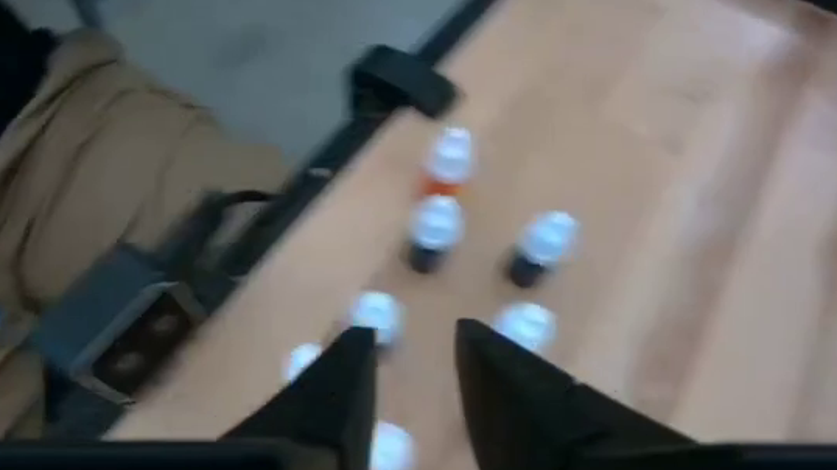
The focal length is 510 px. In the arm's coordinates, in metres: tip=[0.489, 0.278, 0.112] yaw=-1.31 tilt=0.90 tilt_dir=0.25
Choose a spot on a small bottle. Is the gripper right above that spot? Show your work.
Small bottle: at (546, 240)
Where the gripper would land: (390, 428)
Gap right in the image ≈ 0.061 m
Gap up in the image ≈ 0.066 m
Image right, in the arm's axes = (cos(yaw), sin(yaw)) = (cos(-1.31), sin(-1.31)) = (0.258, -0.966)
Image up, in the arm's axes = (-sin(yaw), cos(yaw)) = (0.966, 0.258)
Move = gap right × image right + gap up × image up = 0.061 × (0.258, -0.966) + 0.066 × (0.966, 0.258) = (0.079, -0.042) m
New position = tip + move = (0.489, 0.278) + (0.079, -0.042) = (0.568, 0.236) m
Length of the move = √(0.079² + (-0.042)²) = 0.089 m
Lined up (within 0.02 m)? 0.089 ≥ 0.02, so no
